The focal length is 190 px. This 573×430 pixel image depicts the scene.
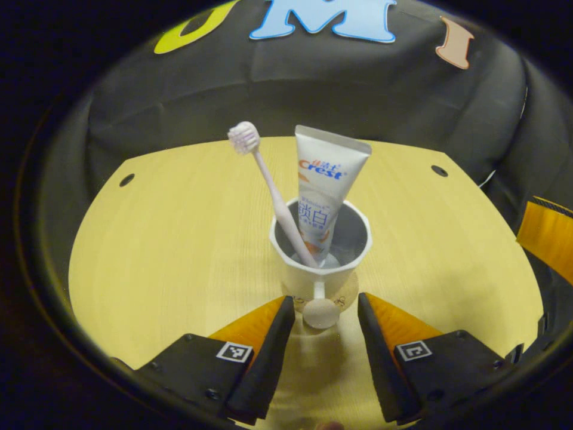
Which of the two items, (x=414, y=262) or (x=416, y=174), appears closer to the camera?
(x=414, y=262)

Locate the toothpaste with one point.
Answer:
(323, 185)

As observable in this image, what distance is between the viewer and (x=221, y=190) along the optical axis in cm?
37.6

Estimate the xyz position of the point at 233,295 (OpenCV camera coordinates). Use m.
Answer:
(-0.078, 0.122, 0.233)

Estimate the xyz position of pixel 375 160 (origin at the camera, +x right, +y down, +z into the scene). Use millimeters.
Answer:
(221, -161, 433)

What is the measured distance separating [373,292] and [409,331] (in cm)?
17.2

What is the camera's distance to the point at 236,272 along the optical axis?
0.845 ft

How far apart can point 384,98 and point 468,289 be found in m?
0.54

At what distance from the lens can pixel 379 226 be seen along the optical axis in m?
0.30

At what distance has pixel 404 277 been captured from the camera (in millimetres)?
235

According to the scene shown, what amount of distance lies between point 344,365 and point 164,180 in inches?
21.86

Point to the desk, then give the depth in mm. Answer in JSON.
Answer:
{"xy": [177, 239], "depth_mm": 299}

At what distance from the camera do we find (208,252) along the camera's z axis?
0.28 meters

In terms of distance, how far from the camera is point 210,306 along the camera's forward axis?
0.732 feet

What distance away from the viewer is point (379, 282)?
0.23 meters

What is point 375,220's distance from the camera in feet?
1.02

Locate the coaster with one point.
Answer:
(349, 294)

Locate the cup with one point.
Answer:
[320,263]

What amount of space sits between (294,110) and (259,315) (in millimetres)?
491

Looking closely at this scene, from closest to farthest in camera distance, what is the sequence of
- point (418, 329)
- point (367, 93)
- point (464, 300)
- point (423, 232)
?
1. point (418, 329)
2. point (464, 300)
3. point (423, 232)
4. point (367, 93)

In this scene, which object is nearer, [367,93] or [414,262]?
[414,262]

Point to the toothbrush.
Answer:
(284, 215)
